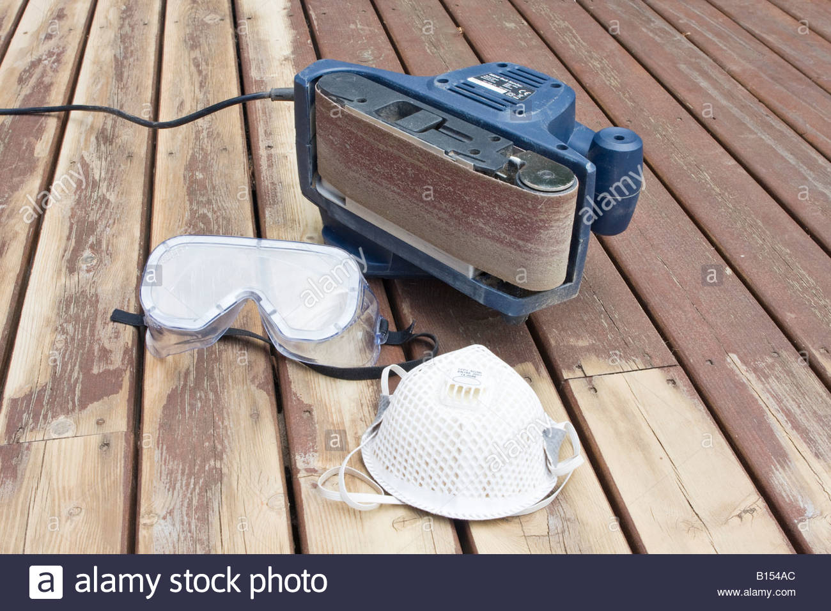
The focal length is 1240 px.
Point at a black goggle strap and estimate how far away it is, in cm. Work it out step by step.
Location: (321, 369)
Edge pixels: (110, 319), (429, 359)
Size in pixels = sqrt((429 - 110)**2 + (359 - 319)**2) = 321 px
Physical size ~ 24.6 cm
Depth = focal length * physical size / size in pixels = 1240 * 24.6 / 321 = 95.0 cm
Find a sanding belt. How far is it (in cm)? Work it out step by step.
Location: (445, 199)
Edge pixels: (315, 124), (567, 261)
Size in pixels = sqrt((567 - 315)**2 + (261 - 124)**2) = 287 px
Physical size ~ 20.6 cm
Depth = focal length * physical size / size in pixels = 1240 * 20.6 / 287 = 89.0 cm
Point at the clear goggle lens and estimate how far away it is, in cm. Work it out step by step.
Location: (279, 287)
Edge pixels: (142, 282), (378, 314)
Size in pixels = sqrt((378 - 142)**2 + (314 - 282)**2) = 238 px
Physical size ~ 18.2 cm
Depth = focal length * physical size / size in pixels = 1240 * 18.2 / 238 = 94.8 cm
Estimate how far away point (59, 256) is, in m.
1.035
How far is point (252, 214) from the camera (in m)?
1.098
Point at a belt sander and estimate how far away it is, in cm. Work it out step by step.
Location: (464, 177)
Edge pixels: (296, 135), (628, 220)
Size in pixels = sqrt((628 - 296)**2 + (220 - 135)**2) = 343 px
Physical size ~ 25.0 cm
Depth = focal length * physical size / size in pixels = 1240 * 25.0 / 343 = 90.4 cm
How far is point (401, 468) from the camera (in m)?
0.839
